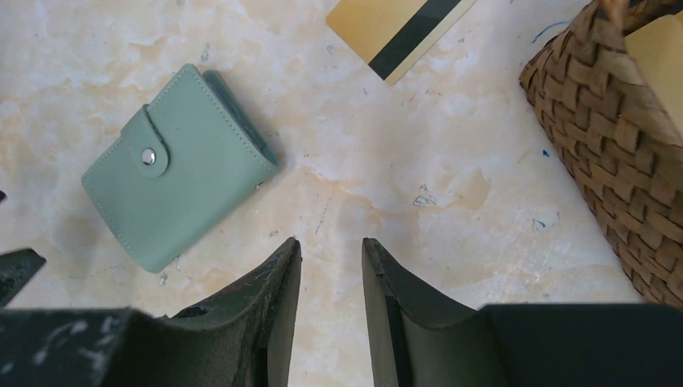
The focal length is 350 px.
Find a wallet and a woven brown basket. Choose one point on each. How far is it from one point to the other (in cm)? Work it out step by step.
Wallet: at (188, 160), depth ≈ 19.4 cm
Woven brown basket: at (613, 133), depth ≈ 11.1 cm
Difference in the image plane ≈ 17.3 cm
Depth difference = 19.4 − 11.1 = 8.3 cm
Straight-line distance = √(difference in the image plane² + depth difference²) = √(17.3² + 8.3²) = 19.2 cm
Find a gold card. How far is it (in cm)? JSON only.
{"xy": [390, 30], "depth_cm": 18.3}
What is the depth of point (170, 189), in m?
0.198
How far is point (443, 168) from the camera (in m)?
0.180
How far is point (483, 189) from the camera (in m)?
0.176
